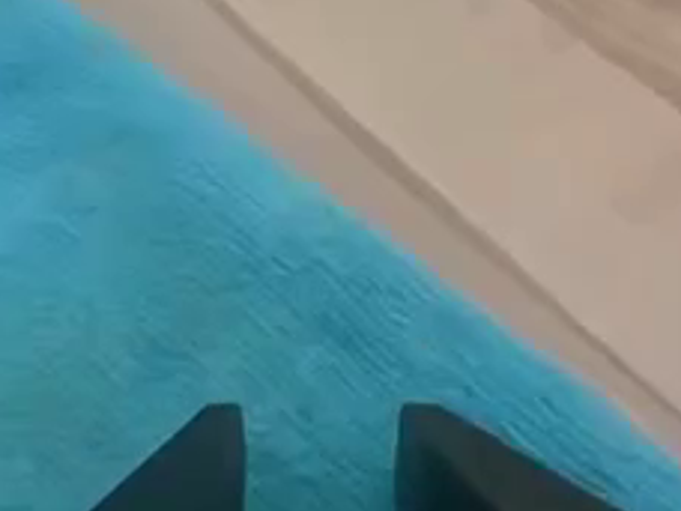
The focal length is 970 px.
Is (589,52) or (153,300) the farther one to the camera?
(589,52)

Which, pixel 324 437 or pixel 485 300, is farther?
pixel 485 300

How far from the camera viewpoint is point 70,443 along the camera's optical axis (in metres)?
0.129

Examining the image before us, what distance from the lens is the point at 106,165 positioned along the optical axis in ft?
0.489

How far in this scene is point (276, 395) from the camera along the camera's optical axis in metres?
0.128

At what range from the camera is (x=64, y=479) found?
0.415 ft

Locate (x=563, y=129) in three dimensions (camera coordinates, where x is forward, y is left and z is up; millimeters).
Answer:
(170, -37, 21)

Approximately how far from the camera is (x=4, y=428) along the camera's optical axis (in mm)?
131

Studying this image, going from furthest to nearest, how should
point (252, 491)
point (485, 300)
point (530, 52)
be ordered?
point (530, 52) → point (485, 300) → point (252, 491)

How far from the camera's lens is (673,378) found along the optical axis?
144 mm

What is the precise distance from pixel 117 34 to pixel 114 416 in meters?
0.081

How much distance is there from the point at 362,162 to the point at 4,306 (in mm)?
63

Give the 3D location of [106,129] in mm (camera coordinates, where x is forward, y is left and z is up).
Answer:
(152, 38, 20)

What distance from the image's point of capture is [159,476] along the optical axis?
0.270 ft

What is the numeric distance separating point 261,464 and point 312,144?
0.062m

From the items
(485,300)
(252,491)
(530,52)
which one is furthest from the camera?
(530,52)

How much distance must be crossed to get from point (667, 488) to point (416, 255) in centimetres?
5.1

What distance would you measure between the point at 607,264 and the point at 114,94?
0.270ft

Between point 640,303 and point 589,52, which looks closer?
point 640,303

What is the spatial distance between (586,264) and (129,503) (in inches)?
3.81

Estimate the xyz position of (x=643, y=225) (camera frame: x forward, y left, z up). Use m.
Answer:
(0.159, -0.047, 0.005)

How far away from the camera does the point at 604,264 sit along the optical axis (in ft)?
0.508

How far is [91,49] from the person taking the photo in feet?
0.531
